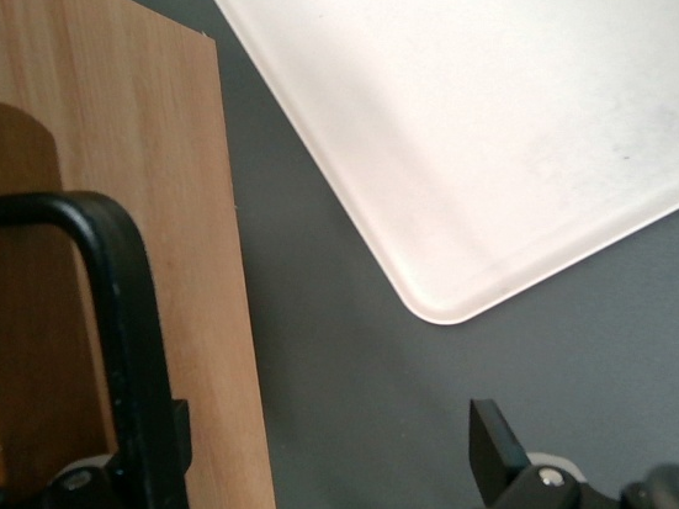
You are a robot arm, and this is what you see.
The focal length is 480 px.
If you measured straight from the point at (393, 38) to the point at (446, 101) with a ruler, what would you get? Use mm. Roughly 60 millimeters.
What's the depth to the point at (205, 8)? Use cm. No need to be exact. Roughly 38 centimeters.
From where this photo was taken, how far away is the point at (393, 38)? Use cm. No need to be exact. Roughly 34 centimeters.
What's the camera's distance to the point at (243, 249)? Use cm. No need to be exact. Roughly 41 centimeters.
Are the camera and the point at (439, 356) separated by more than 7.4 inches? Yep.
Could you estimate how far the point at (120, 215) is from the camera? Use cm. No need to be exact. Roughly 11 centimeters.
